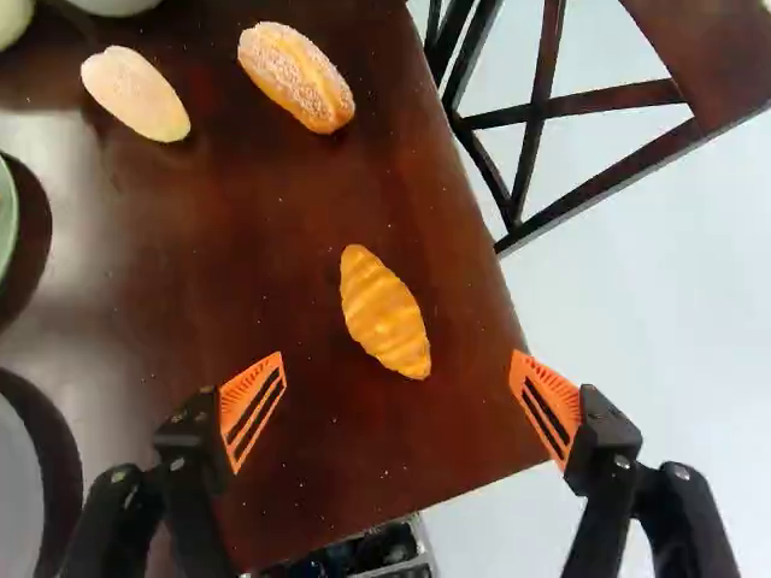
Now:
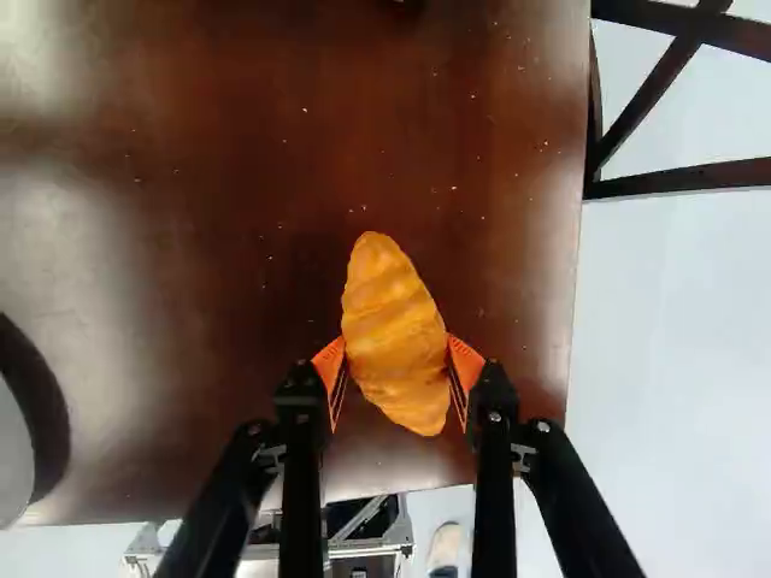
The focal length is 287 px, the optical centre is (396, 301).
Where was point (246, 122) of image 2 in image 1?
[243, 212]
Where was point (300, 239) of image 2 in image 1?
[286, 279]
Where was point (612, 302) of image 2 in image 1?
[603, 337]
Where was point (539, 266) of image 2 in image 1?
[469, 265]
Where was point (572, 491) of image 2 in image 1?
on the gripper
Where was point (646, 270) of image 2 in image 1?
[619, 301]
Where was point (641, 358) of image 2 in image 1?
[659, 386]
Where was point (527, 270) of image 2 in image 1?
[461, 270]
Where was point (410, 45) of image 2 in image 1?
[342, 153]
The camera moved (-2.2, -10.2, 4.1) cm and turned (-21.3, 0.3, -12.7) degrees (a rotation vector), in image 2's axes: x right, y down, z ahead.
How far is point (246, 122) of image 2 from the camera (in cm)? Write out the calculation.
Same point in image 1: (243, 212)
Lens distortion: small
With the camera's turn undone = (243, 212) rotated by (21.3, -0.3, 12.7) degrees = (245, 28)
Shift in y = 28 - 122 = -94 px
Pixels from centre = 28 - 301 = -273 px
Depth = (focal length * move down - pixels from centre * move ahead) / shift = (287 * (-10.2) - (-273) * 4.1) / (-94) = (-2927.4 - (-1119.3)) / (-94) = -1808.1 / (-94) = 19.2 cm
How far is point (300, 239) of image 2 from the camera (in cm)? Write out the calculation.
Same point in image 1: (286, 279)
Lens distortion: small
With the camera's turn undone = (286, 279) rotated by (21.3, -0.3, 12.7) degrees = (292, 135)
Shift in y = 135 - 239 = -104 px
Pixels from centre = 135 - 301 = -166 px
Depth = (focal length * move down - pixels from centre * move ahead) / shift = (287 * (-10.2) - (-166) * 4.1) / (-104) = (-2927.4 - (-680.6)) / (-104) = -2246.8 / (-104) = 21.6 cm
